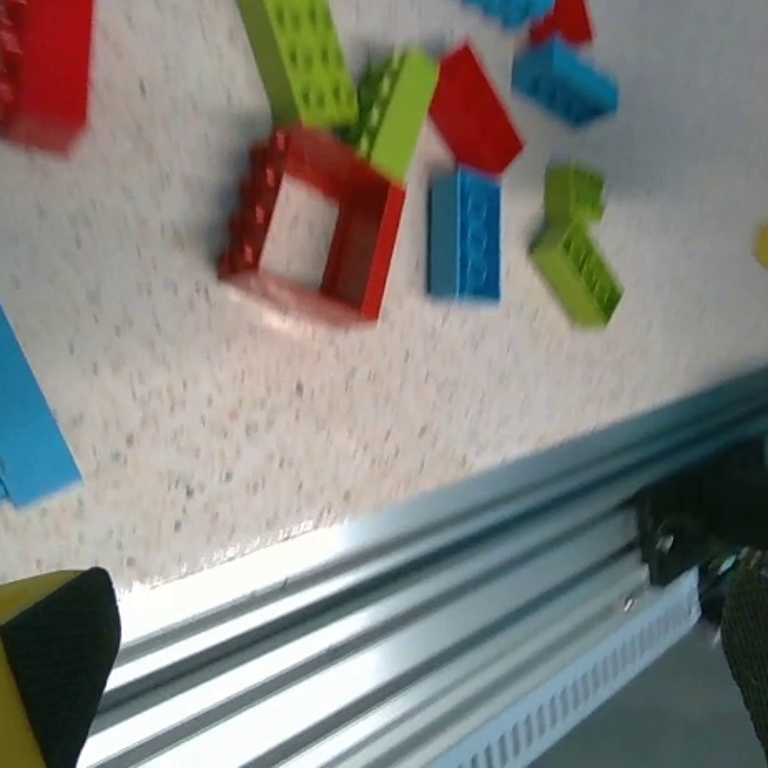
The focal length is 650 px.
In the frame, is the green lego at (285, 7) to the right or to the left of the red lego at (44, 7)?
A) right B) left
A) right
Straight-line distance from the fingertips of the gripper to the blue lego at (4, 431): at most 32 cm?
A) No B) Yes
B) Yes
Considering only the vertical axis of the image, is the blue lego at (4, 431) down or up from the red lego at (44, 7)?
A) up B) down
B) down
